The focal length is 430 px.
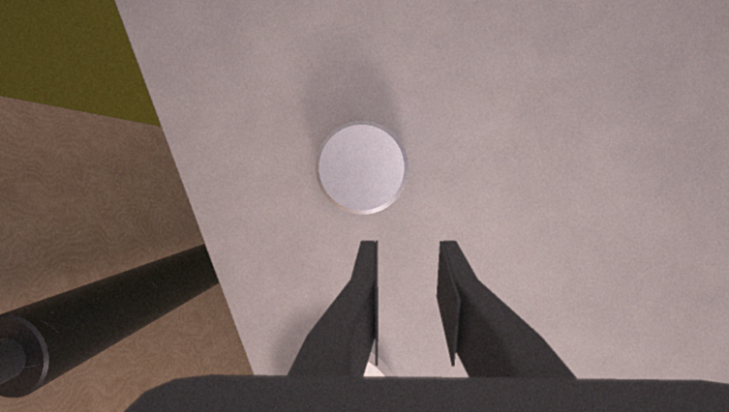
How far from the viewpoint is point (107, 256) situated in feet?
2.508

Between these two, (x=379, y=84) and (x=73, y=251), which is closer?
(x=379, y=84)

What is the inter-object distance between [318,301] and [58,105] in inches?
50.69

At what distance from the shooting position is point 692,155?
1.274ft

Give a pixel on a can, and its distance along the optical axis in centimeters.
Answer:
[362, 167], 38.3 centimeters

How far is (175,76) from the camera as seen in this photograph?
430 mm

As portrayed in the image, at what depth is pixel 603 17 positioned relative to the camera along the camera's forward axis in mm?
387

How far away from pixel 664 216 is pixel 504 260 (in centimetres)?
14.9

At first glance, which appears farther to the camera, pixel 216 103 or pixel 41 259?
pixel 41 259

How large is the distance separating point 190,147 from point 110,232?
47.3 centimetres

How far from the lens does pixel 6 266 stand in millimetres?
580

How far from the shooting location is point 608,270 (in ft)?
1.323

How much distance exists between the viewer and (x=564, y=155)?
399 mm

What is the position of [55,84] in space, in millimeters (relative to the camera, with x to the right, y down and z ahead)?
(-930, -366, 1284)

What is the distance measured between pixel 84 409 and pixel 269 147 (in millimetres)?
505

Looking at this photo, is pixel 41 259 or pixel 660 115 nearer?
pixel 660 115

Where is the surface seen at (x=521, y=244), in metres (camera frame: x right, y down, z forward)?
(0.149, 0.036, 0.409)

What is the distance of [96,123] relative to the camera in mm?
854
